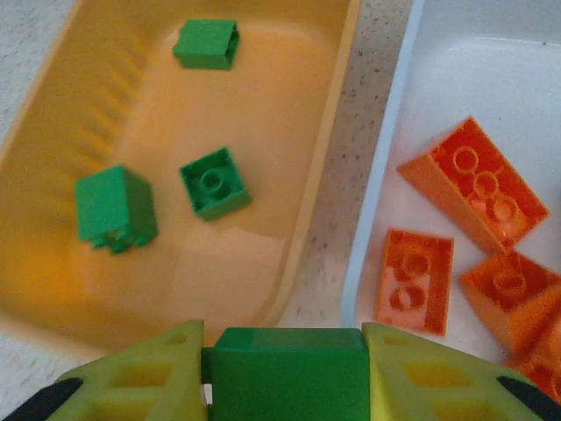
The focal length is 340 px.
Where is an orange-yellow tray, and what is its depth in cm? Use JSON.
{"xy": [111, 101], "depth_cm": 22.9}
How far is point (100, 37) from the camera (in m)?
0.214
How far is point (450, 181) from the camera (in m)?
0.169
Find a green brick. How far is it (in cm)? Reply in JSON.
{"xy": [216, 190], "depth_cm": 19.6}
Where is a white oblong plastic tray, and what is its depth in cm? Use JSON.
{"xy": [482, 59], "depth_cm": 20.9}
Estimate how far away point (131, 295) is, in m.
0.207
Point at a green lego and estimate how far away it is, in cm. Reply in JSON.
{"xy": [114, 197], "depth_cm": 19.4}
